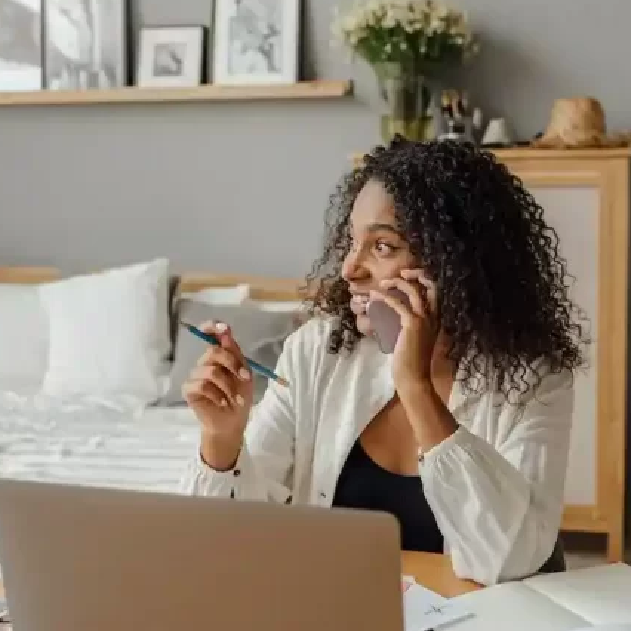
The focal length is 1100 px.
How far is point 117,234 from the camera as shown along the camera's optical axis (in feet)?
12.5

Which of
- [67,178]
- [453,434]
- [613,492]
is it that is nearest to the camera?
[453,434]

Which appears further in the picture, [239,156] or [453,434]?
[239,156]

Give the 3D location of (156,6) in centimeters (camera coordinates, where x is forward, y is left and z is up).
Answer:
(371, 54, 104)

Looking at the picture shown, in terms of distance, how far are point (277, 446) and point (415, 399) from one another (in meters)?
0.35

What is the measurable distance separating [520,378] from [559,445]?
4.1 inches

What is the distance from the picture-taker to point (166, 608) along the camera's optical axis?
0.85 metres

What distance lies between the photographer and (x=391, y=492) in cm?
159

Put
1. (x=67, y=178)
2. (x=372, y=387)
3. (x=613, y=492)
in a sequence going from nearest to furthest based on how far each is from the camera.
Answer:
1. (x=372, y=387)
2. (x=613, y=492)
3. (x=67, y=178)

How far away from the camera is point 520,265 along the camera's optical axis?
160cm

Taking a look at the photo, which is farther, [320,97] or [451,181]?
[320,97]

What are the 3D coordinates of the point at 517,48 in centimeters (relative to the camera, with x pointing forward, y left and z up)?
(351, -64, 85)

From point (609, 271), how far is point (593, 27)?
0.84 metres

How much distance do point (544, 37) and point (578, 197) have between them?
0.64 metres

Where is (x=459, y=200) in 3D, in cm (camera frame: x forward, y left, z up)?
(156, -20, 16)

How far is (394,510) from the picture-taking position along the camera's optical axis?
5.16 feet

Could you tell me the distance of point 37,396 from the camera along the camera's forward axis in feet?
10.8

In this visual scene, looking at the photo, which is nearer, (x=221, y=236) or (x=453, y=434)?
(x=453, y=434)

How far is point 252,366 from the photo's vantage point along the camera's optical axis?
56.6 inches

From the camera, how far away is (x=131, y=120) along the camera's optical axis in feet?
12.4

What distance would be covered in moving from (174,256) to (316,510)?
3.04m

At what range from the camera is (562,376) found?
155 cm

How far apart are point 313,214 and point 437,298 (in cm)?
220
